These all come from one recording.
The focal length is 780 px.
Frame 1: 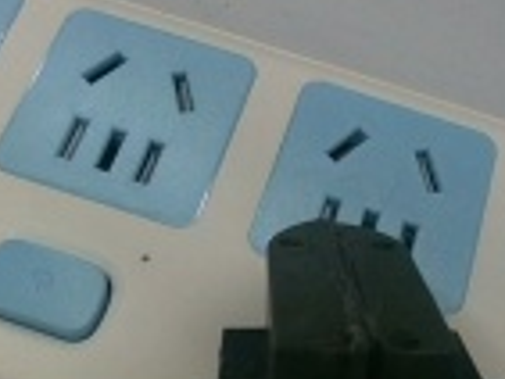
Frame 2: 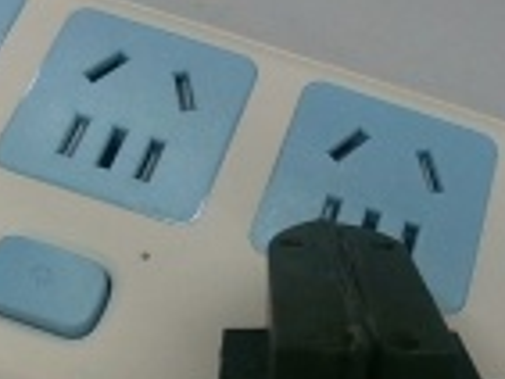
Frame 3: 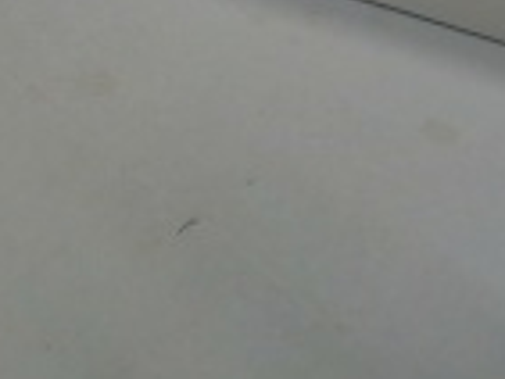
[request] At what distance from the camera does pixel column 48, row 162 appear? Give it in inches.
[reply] 7.5
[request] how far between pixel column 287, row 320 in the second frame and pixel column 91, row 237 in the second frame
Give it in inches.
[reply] 1.8
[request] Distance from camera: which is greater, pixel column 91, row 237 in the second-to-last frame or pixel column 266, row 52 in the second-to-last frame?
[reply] pixel column 266, row 52 in the second-to-last frame
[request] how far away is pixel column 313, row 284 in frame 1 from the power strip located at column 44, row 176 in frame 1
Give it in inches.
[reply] 2.1
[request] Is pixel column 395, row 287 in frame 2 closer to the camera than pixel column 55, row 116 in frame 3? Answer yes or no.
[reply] yes
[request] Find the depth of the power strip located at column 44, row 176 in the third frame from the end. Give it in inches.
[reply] 4.7
